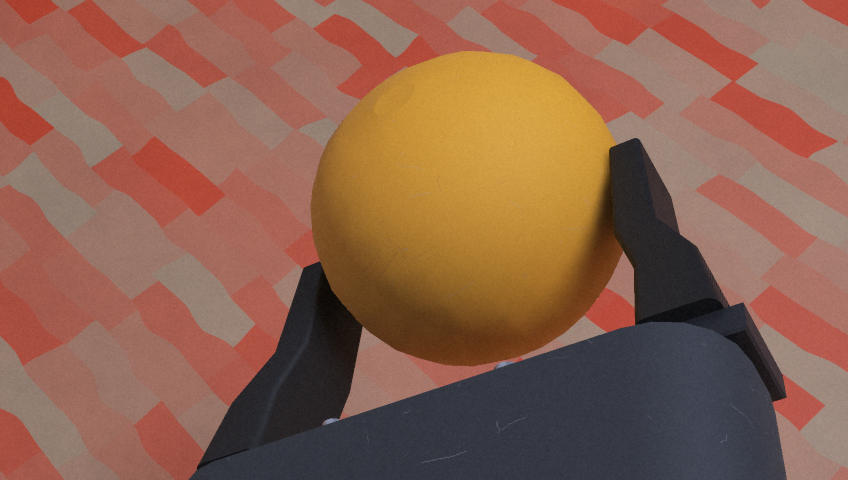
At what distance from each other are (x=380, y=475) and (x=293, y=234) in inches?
13.16

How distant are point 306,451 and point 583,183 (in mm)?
74

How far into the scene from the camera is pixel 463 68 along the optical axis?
0.237 meters

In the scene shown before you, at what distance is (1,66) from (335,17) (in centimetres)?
16.9

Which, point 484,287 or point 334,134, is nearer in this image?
point 484,287

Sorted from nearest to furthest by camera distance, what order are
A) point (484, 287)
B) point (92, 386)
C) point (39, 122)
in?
point (484, 287) → point (92, 386) → point (39, 122)

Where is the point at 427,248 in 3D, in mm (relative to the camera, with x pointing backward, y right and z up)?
(-224, 1, -2)

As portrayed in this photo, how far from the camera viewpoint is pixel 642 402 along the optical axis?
6.66 inches

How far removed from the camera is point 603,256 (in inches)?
9.29

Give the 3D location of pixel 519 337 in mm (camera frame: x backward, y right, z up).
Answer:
(-235, 19, -19)

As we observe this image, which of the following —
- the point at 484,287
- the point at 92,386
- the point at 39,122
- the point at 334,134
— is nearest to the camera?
the point at 484,287

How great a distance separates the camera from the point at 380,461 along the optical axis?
7.42 inches

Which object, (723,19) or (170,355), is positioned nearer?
(170,355)

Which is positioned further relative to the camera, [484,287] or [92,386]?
[92,386]

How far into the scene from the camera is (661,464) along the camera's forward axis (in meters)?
0.160

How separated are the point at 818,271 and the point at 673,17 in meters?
0.160

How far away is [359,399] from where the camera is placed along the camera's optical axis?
461 millimetres

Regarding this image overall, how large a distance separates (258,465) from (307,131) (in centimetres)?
35.9

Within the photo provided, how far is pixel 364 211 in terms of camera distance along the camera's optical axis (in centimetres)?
22.9

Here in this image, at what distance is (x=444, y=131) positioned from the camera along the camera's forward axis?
22.6 centimetres

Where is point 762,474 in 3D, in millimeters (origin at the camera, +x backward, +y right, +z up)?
(-165, 47, -32)

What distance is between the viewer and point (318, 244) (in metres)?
0.245

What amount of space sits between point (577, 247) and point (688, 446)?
0.072 m
